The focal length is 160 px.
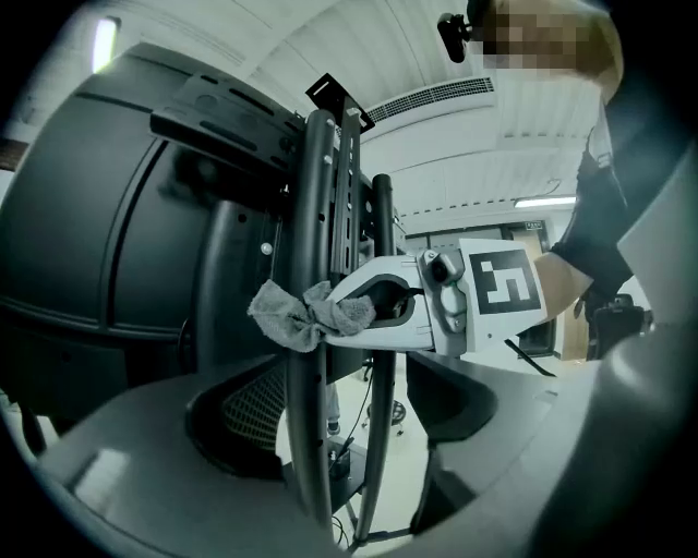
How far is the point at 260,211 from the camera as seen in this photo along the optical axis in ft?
0.75

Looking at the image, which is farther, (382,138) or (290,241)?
(382,138)

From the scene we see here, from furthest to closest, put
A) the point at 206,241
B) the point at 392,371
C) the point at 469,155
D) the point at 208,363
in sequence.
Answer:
the point at 469,155, the point at 392,371, the point at 206,241, the point at 208,363

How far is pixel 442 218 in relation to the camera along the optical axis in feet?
10.17

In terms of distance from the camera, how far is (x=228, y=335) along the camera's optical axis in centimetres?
18.5

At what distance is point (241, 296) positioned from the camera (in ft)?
0.67

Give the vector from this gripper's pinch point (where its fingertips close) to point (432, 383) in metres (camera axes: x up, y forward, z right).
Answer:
(0.007, -0.051, 0.028)

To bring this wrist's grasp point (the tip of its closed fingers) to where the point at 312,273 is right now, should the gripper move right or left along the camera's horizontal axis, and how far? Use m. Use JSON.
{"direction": "left", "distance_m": 0.046}

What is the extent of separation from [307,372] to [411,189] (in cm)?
297.6

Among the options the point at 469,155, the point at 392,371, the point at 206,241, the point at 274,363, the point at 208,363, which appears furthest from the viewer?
the point at 469,155

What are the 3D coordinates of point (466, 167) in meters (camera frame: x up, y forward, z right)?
(1.512, 1.744, 1.634)

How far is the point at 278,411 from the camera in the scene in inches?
2.57

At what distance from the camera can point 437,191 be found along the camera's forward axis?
241.2 cm

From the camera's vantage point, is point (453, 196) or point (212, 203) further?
point (453, 196)

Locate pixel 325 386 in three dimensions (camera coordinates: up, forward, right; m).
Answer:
(-0.115, 0.152, -0.024)

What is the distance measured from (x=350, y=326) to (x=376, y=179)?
0.39m

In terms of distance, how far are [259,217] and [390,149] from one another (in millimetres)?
1738

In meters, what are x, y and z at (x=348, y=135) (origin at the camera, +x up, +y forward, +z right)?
(0.348, 0.334, 0.001)

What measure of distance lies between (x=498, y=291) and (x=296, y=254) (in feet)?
0.62

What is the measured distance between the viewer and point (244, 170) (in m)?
0.18

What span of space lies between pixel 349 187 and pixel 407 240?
3860 mm

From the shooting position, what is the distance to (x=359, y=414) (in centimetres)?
137.3

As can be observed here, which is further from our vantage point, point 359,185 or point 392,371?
point 359,185

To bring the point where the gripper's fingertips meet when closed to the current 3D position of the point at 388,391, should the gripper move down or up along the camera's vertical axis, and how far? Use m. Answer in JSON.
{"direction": "down", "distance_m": 0.186}

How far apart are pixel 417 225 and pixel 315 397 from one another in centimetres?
387.6

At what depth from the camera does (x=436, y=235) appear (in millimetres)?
3448

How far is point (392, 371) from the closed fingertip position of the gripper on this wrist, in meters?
0.26
